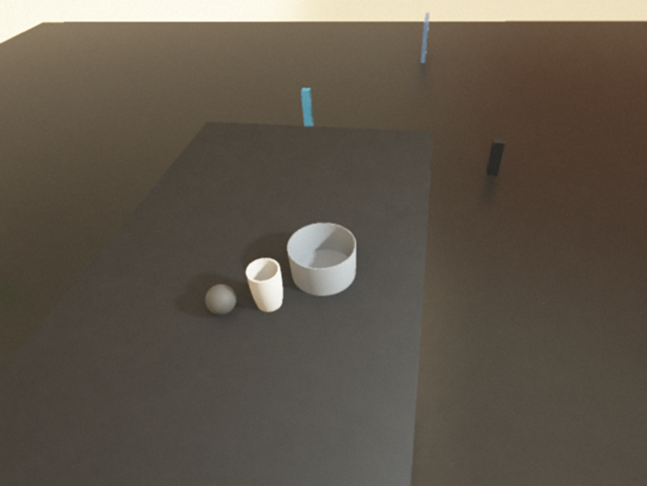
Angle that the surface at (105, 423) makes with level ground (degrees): 0
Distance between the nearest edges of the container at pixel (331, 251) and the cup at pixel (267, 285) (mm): 33
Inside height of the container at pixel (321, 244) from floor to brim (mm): 72
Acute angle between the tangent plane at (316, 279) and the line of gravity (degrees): 1
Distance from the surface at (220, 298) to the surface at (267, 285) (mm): 95
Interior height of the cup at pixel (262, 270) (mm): 82
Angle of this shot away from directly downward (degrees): 48
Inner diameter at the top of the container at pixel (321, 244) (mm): 131
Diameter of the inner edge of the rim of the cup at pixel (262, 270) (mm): 56
